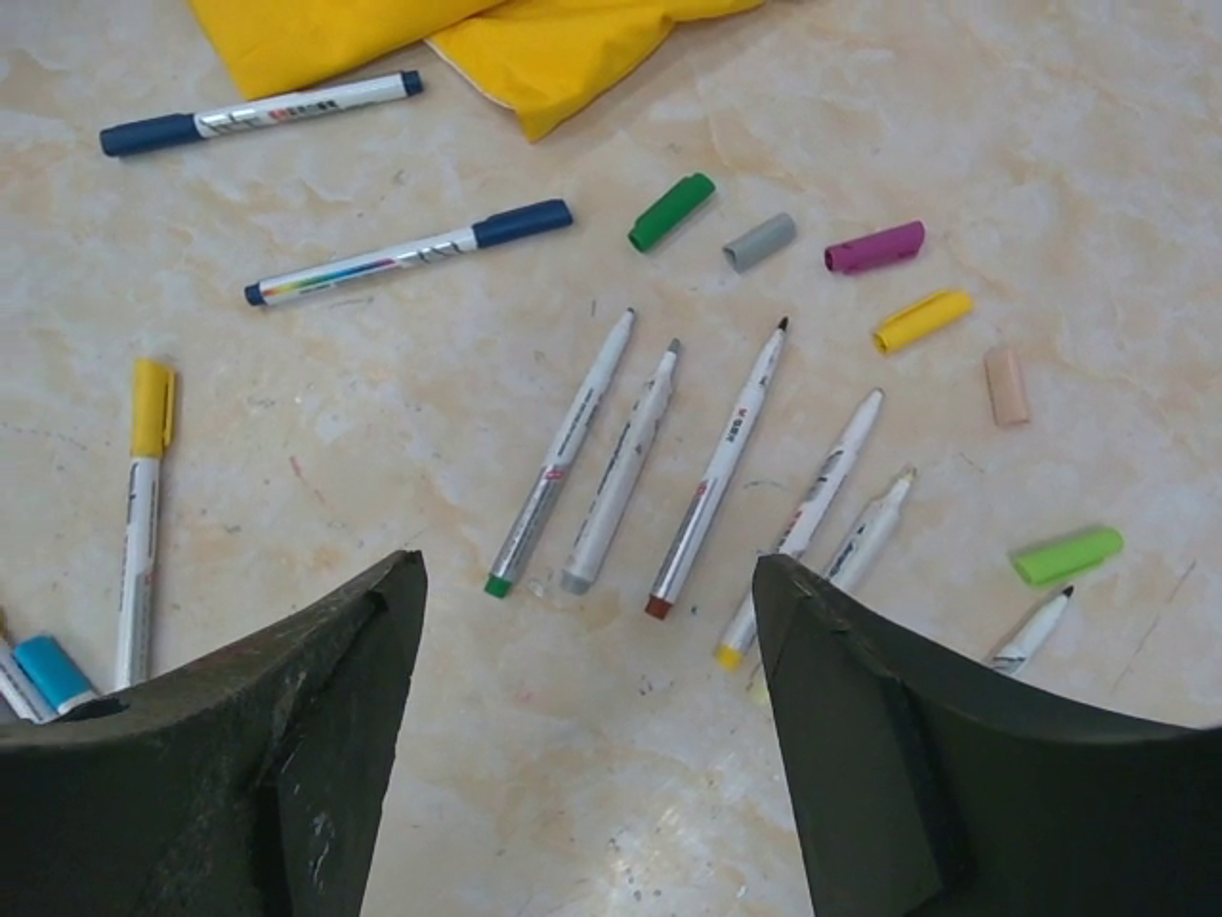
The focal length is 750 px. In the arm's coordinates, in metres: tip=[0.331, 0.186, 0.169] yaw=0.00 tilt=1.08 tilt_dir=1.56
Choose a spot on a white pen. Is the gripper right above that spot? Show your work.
White pen: at (631, 453)
Where the gripper would land: (593, 593)
Error right in the picture ≈ 0.015 m
Error up in the picture ≈ 0.054 m
Picture right, in the arm's axes = (cos(yaw), sin(yaw)) = (cos(0.00), sin(0.00)) = (1.000, 0.000)
Picture up, in the arm's axes = (-sin(yaw), cos(yaw)) = (0.000, 1.000)
Move = error right · picture right + error up · picture up = 0.015 · (1.000, 0.000) + 0.054 · (0.000, 1.000) = (0.015, 0.054) m
New position = tip + move = (0.331, 0.186) + (0.015, 0.054) = (0.346, 0.240) m
Length of the move = √(0.015² + 0.054²) = 0.056 m
Lined up (within 0.02 m)? 0.056 ≥ 0.02, so no
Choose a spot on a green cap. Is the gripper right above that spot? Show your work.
Green cap: at (1058, 562)
Where the gripper would land: (593, 593)
Error right in the picture ≈ 0.184 m
Error up in the picture ≈ 0.011 m
Picture right, in the arm's axes = (cos(yaw), sin(yaw)) = (cos(0.00), sin(0.00)) = (1.000, 0.000)
Picture up, in the arm's axes = (-sin(yaw), cos(yaw)) = (0.000, 1.000)
Move = error right · picture right + error up · picture up = 0.184 · (1.000, 0.000) + 0.011 · (0.000, 1.000) = (0.184, 0.011) m
New position = tip + move = (0.331, 0.186) + (0.184, 0.011) = (0.515, 0.197) m
Length of the move = √(0.184² + 0.011²) = 0.184 m
Lined up (within 0.02 m)? 0.184 ≥ 0.02, so no
